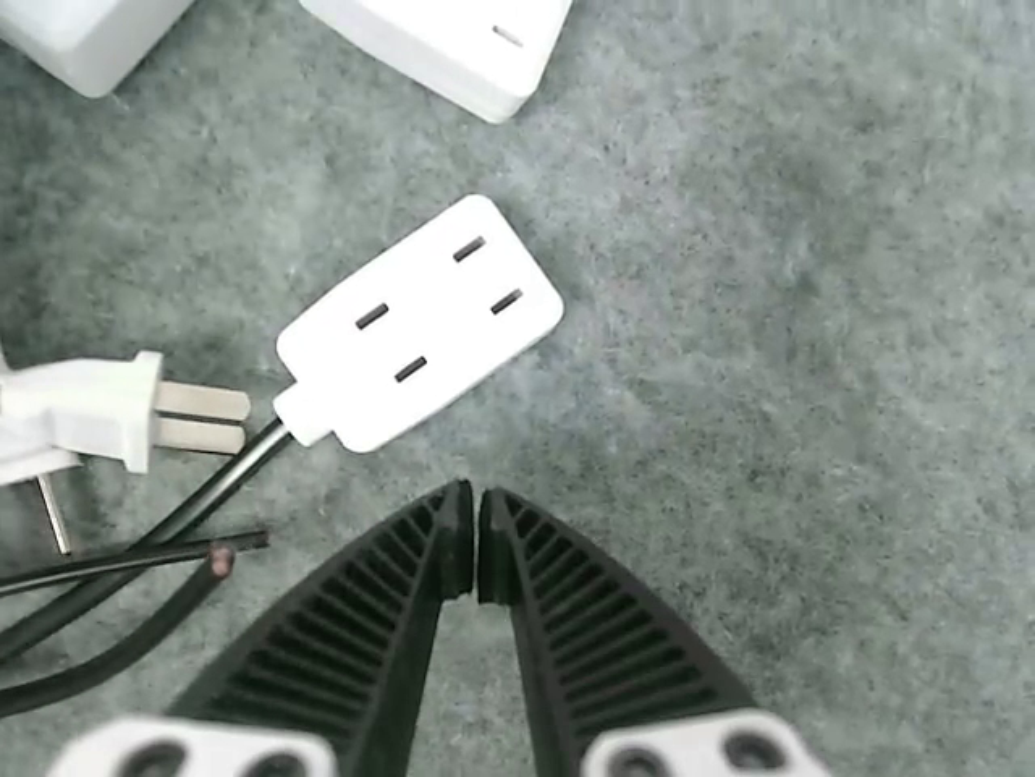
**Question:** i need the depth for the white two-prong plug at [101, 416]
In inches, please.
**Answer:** 5.0 inches

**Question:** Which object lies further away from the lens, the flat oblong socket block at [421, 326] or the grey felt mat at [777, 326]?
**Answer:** the grey felt mat

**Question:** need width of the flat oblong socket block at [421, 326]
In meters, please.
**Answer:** 0.031 meters

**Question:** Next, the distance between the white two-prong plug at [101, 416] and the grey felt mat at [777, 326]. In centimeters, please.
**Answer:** 13.9 centimeters

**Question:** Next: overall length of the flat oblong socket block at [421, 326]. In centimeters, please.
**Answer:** 5.8 centimeters

